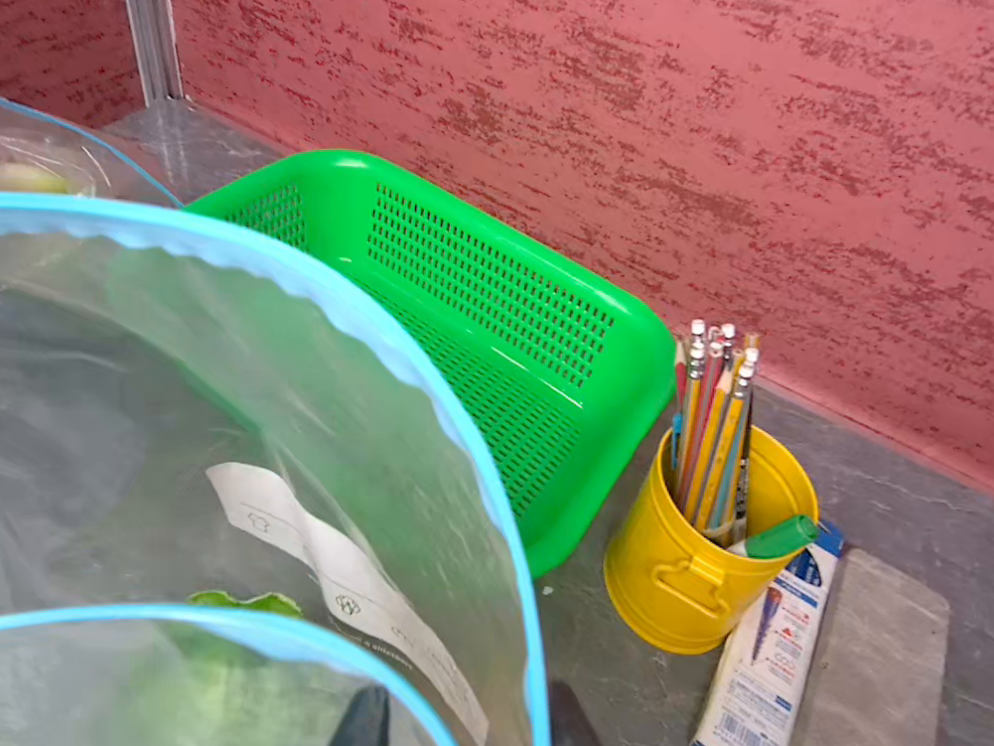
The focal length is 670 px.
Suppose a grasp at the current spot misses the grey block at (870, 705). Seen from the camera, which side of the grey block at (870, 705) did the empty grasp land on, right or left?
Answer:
left
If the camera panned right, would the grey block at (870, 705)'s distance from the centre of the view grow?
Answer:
no
